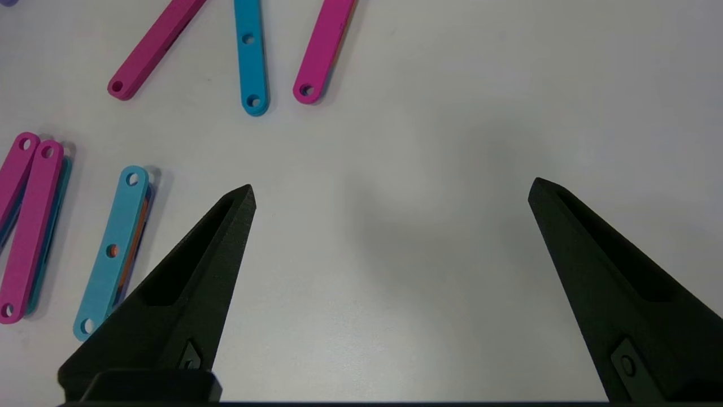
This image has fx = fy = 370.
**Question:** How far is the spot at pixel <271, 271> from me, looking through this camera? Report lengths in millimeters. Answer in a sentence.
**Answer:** The distance between the camera and the spot at pixel <271, 271> comes out to 241mm.

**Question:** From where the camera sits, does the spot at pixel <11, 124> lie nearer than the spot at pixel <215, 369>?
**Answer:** no

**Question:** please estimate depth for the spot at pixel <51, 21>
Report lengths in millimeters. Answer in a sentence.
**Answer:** Relative to the camera, the spot at pixel <51, 21> sits at a depth of 301mm.

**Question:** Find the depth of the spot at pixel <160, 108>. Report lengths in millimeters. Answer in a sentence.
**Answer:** From the viewpoint of this photo, the spot at pixel <160, 108> is 273mm away.

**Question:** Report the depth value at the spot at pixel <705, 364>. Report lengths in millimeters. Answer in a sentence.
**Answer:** From where the picture was taken, the spot at pixel <705, 364> is about 64mm away.

